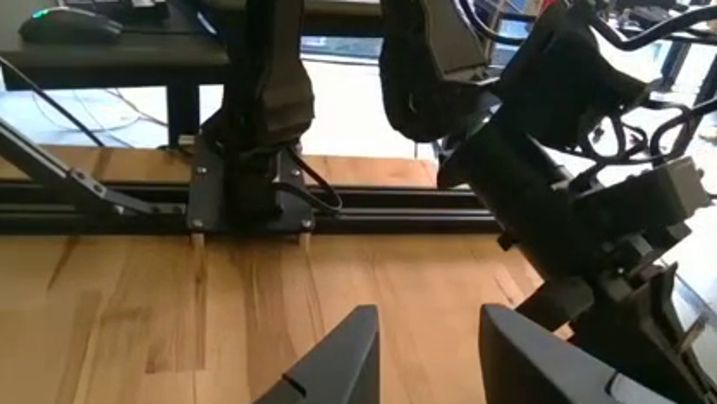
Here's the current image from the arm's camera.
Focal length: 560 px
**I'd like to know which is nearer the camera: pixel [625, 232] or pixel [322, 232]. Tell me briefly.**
Should be pixel [625, 232].

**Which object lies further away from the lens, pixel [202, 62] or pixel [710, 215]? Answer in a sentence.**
That's pixel [710, 215].

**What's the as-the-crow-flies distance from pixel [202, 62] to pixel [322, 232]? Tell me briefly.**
Somewhere around 14.8 inches.

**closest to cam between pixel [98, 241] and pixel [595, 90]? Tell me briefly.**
Going with pixel [595, 90].

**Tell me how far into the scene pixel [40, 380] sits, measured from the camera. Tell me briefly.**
15.9 inches, roughly.

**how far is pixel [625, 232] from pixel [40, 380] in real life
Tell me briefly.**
roughly 16.0 inches

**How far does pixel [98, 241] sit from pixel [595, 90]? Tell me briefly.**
Just about 18.2 inches.

